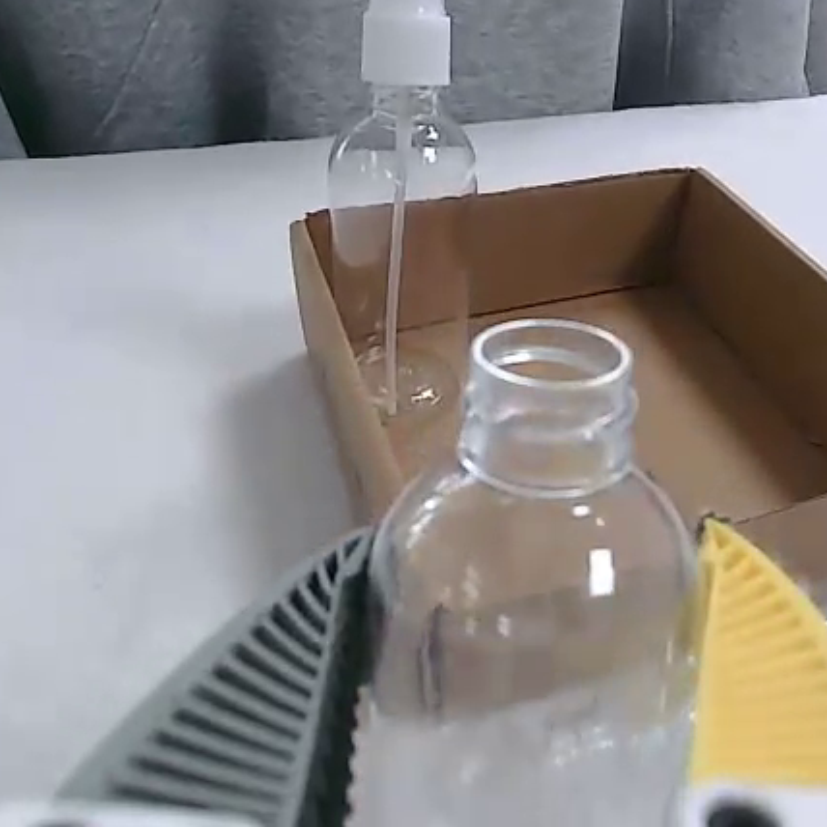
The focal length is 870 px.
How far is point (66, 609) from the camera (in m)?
0.24
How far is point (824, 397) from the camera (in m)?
0.29
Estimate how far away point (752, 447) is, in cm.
29.7
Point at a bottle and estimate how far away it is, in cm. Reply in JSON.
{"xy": [404, 155], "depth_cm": 24.0}
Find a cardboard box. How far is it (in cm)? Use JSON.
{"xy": [795, 422], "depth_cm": 30.5}
